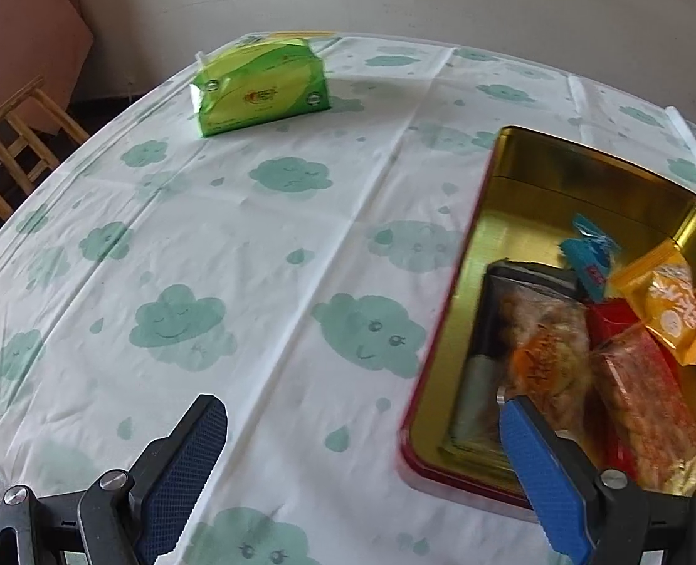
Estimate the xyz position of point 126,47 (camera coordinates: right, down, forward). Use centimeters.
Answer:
(-113.4, -119.9, 145.7)

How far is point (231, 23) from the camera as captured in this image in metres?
1.219

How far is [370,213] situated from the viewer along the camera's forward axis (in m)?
0.264

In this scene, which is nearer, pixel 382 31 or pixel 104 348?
pixel 104 348

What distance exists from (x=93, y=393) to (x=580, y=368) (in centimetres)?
26.6

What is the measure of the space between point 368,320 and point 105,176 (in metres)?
0.325

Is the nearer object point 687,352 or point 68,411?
point 687,352

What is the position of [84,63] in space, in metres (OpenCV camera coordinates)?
(-1.572, -1.309, 1.625)

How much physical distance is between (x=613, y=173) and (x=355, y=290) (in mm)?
207

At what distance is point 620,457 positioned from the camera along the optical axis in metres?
0.139

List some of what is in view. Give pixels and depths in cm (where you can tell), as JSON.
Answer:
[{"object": "green tissue pack", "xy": [262, 86], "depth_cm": 32.7}, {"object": "orange packet", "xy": [669, 308], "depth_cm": 16.4}, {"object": "wooden stool", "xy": [11, 145]}]

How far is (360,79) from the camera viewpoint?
40.7 centimetres

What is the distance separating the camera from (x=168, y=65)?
1.470 meters

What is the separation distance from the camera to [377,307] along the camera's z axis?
0.713 feet

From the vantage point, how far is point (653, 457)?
0.119 metres

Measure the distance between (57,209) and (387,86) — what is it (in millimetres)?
383

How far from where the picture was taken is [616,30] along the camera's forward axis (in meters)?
0.723
